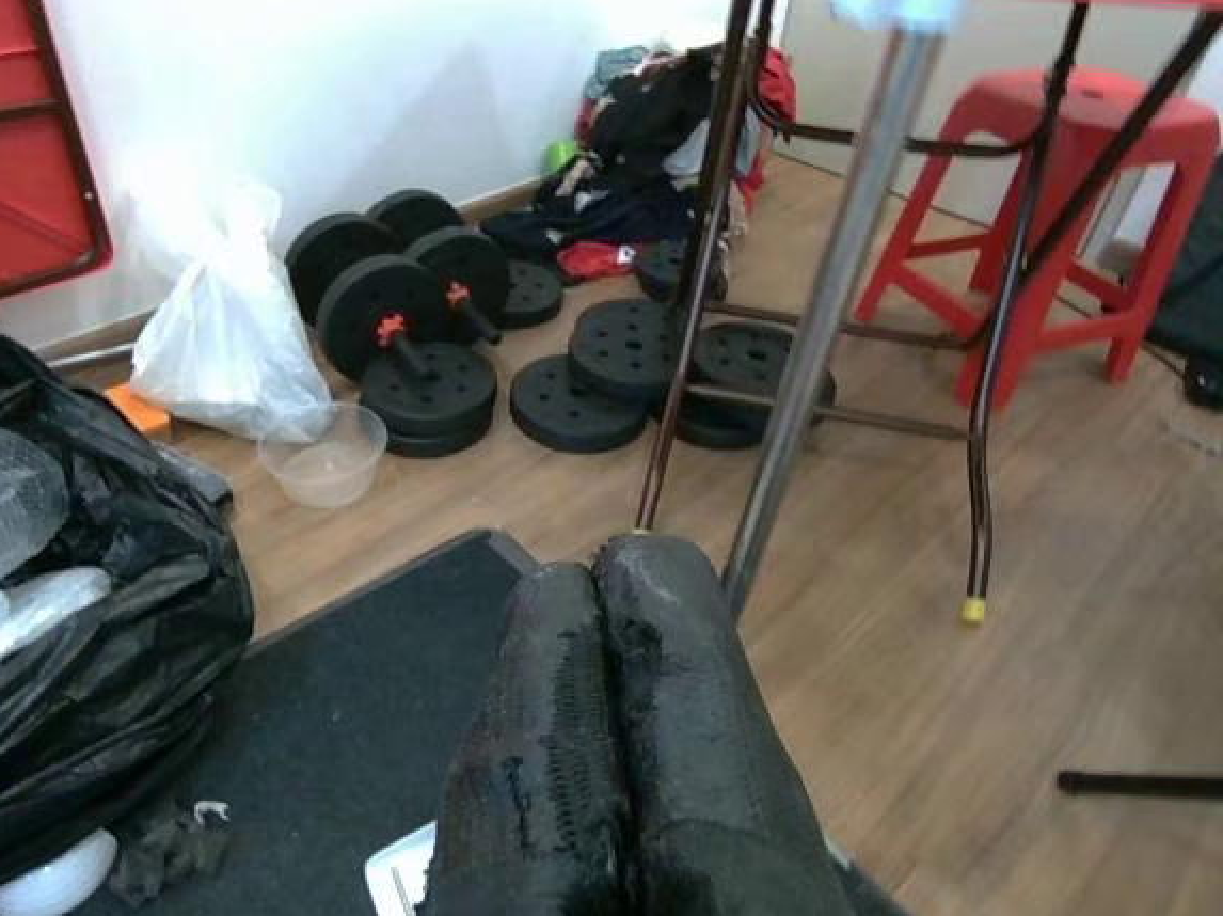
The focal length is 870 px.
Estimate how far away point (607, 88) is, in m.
1.746
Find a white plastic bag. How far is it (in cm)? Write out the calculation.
Position in the image: (220, 355)
Edge pixels: (230, 188), (230, 430)
Size in pixels = 430 − 188 = 242 px
Real size ≈ 32.8 cm
Distance = focal length × real size / size in pixels = 870 × 32.8 / 242 = 117.9 cm
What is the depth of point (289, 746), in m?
0.858
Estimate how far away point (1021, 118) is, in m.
1.250
